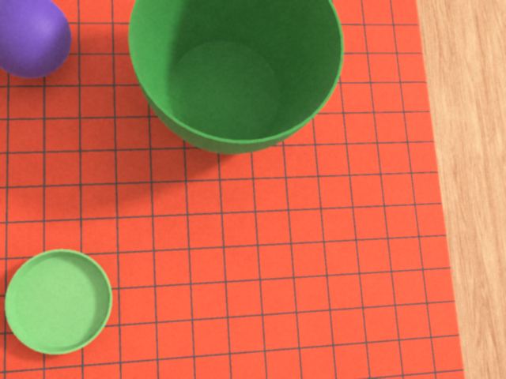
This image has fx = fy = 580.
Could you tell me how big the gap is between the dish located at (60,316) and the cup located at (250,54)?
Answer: 8 centimetres
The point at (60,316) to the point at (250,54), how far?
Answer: 17 centimetres
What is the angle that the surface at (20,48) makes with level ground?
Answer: 42 degrees
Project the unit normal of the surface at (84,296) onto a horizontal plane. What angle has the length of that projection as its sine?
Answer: 0 degrees
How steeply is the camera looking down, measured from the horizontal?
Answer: 76 degrees
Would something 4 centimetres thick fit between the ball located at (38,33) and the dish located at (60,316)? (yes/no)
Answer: yes
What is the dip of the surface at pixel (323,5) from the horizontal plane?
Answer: 88 degrees
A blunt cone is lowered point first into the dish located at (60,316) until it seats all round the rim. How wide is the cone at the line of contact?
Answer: 5 centimetres
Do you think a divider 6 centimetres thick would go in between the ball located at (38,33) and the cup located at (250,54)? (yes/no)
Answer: no
